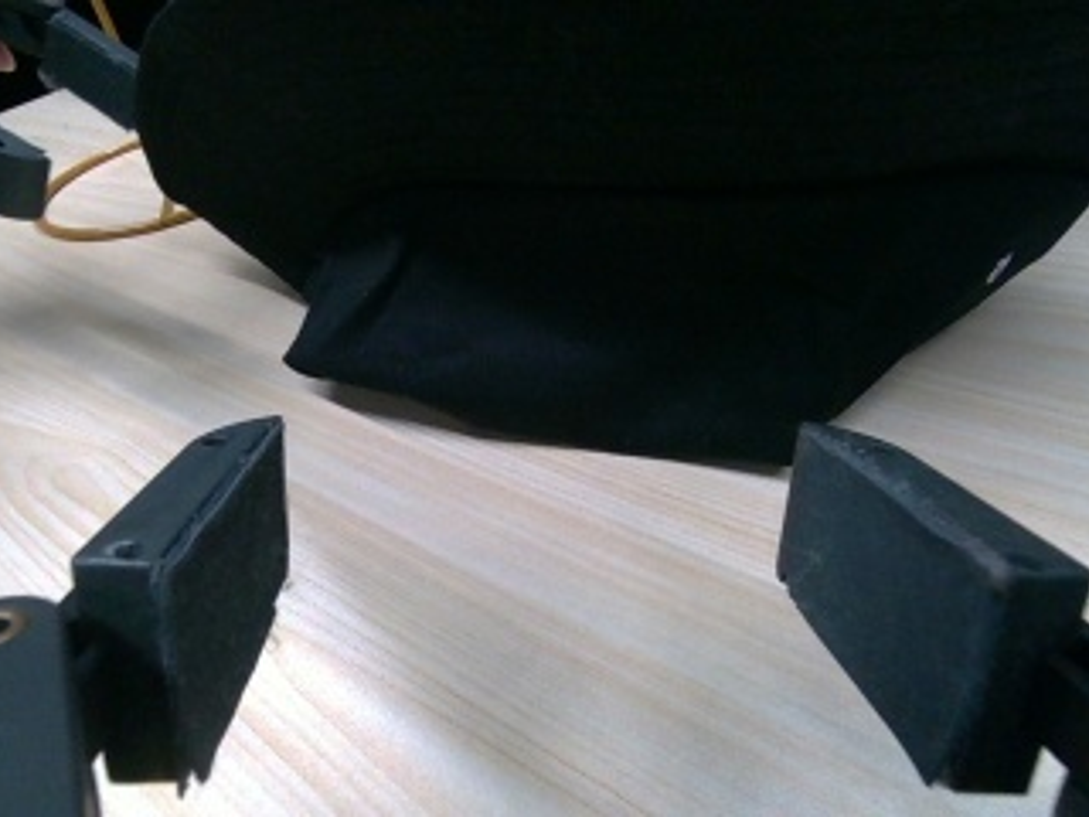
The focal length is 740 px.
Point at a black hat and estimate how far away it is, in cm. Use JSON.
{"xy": [624, 216], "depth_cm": 18.5}
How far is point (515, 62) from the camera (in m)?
0.165
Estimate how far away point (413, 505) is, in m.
0.197
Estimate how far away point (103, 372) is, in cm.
27.6
